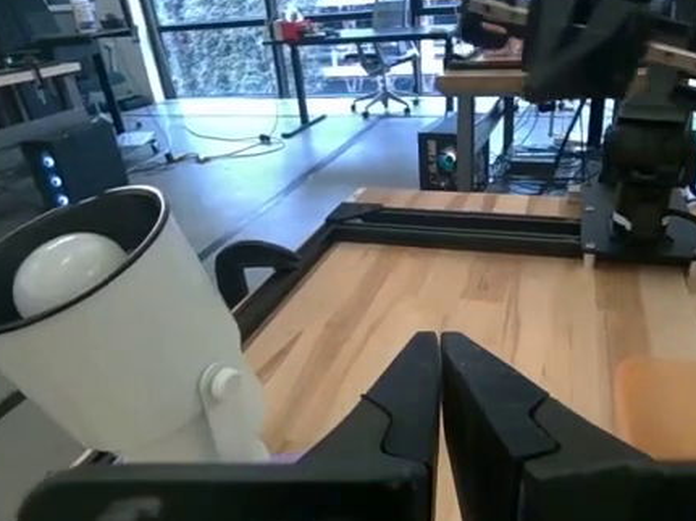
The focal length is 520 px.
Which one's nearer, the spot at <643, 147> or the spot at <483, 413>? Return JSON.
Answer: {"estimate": "spot at <483, 413>"}
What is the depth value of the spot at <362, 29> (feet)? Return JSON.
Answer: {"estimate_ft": 15.1}
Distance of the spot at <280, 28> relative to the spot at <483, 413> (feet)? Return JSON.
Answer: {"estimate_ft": 16.5}
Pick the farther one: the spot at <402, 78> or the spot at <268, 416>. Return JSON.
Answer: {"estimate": "spot at <402, 78>"}
